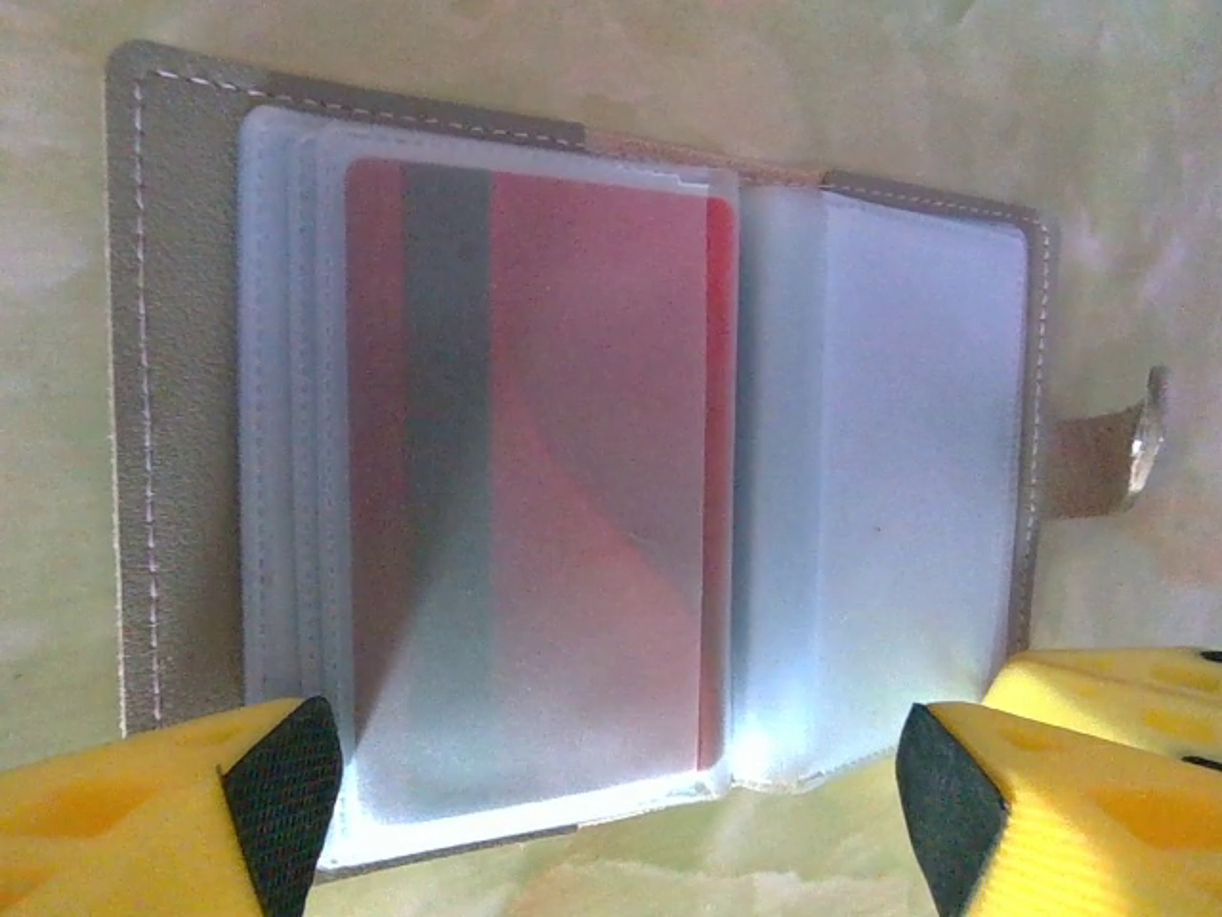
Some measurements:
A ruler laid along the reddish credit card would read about 3.3 in.
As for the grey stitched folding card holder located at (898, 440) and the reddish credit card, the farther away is the grey stitched folding card holder.
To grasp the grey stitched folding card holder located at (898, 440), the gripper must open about 4.1 in.
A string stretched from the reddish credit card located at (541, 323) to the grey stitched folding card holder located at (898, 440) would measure 2.7 in.
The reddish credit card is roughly 2.2 in across.
